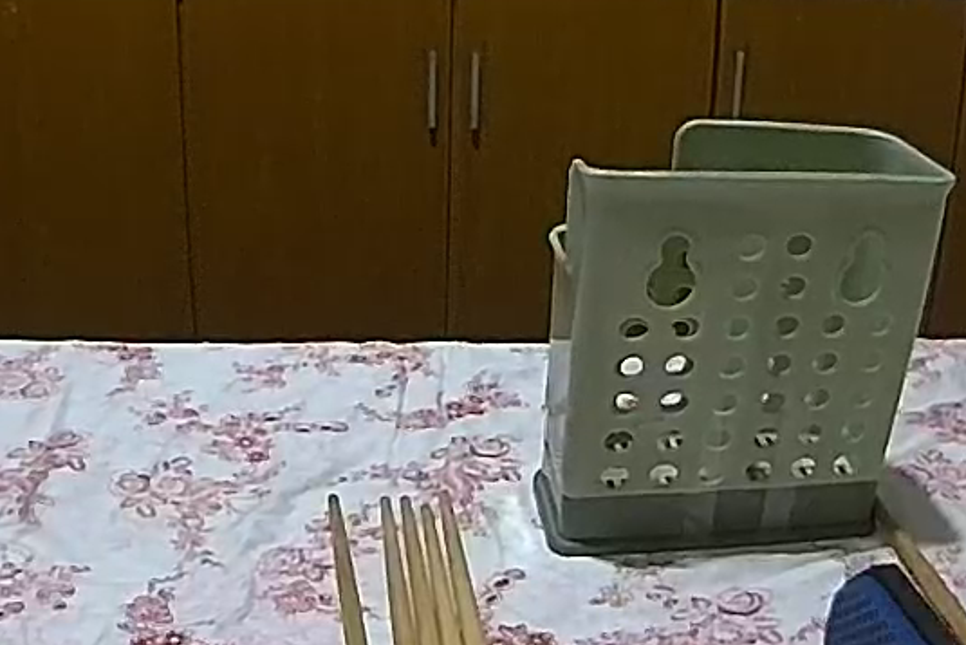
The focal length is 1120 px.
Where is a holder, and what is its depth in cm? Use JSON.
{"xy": [741, 340], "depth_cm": 36.2}
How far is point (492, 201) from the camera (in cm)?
161.4
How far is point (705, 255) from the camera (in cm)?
34.9
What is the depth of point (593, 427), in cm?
37.7
